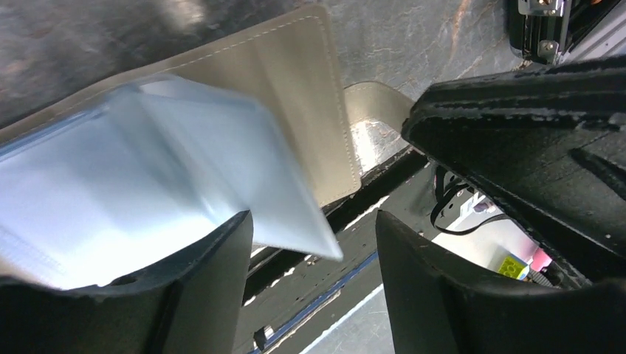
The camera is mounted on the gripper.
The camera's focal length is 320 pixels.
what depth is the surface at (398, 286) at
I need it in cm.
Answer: 11 cm.
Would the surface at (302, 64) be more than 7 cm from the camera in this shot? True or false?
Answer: True.
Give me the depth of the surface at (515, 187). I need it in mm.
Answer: 78 mm.
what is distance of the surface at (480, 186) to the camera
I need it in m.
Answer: 0.08 m.
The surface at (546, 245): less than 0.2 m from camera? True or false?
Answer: True.
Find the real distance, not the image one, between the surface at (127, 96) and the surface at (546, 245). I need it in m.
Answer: 0.14 m.
